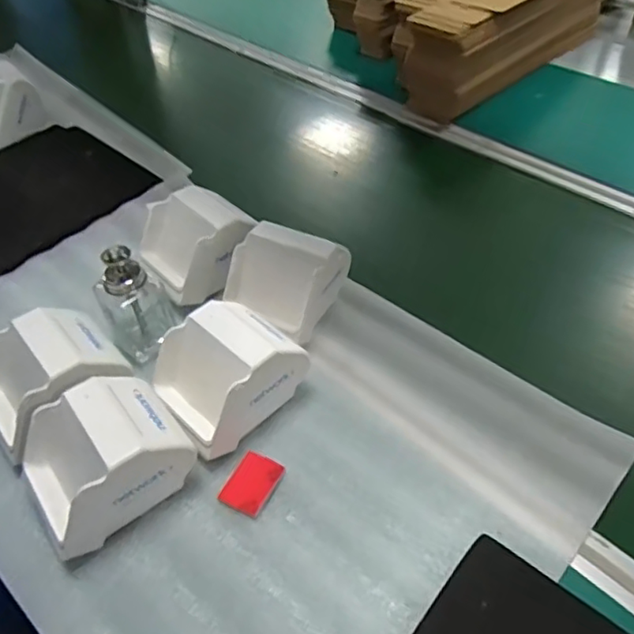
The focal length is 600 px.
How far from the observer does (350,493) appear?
50.0cm

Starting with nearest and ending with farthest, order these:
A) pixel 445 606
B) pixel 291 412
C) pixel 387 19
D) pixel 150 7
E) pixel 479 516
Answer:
pixel 445 606 < pixel 479 516 < pixel 291 412 < pixel 387 19 < pixel 150 7

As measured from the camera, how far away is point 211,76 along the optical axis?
153.9 centimetres

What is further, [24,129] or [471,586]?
[24,129]

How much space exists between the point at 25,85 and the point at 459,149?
65.2cm

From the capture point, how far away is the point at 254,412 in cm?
51.4

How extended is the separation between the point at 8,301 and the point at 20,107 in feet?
1.19

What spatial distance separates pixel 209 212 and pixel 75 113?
52.9cm

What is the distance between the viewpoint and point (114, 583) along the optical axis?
0.46 m

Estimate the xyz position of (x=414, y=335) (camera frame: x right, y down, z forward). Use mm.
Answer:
(99, 18, 605)

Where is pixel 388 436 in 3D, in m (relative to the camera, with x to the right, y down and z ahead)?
(0.064, 0.107, 0.538)

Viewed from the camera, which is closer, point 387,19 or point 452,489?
point 452,489

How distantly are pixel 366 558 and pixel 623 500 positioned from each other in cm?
82.6

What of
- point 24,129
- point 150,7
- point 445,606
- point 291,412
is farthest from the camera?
point 150,7

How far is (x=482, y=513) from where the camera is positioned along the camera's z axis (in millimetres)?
478

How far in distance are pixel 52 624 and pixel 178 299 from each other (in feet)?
1.02

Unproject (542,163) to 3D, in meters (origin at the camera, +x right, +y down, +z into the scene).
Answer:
(0.326, -0.221, 0.866)

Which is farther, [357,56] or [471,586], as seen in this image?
[357,56]

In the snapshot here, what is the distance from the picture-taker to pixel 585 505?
1.583 ft

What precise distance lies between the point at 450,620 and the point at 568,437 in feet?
0.65

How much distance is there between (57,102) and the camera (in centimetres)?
101.1

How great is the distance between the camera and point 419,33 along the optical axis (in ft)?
2.89

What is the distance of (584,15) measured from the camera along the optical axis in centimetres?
107.4
